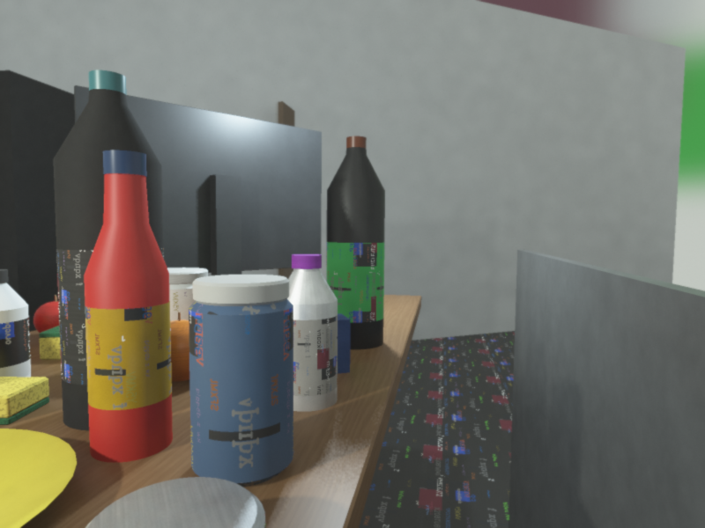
From the camera's viewpoint, is the jar at (241, 377) closer in than the spot at (342, 318)? Return a boolean.
true
Which is closer to where the photo was taken from, the spot at (301, 240) or the bottle at (313, 335)?
the bottle at (313, 335)
What is the distance between the camera and the spot at (332, 415) in cm?
44.2 cm
Please tell me the depth of the spot at (283, 116) as seen from the camera. (Unit: cm)
281.9 cm
From where this photo was taken, how far away is the spot at (107, 191) in cm?
35.3 cm
Looking at this photo, what's the depth of the spot at (392, 377) in cm?
55.6 cm
depth from camera for the spot at (286, 219)
(Unit: cm)
107.5 cm
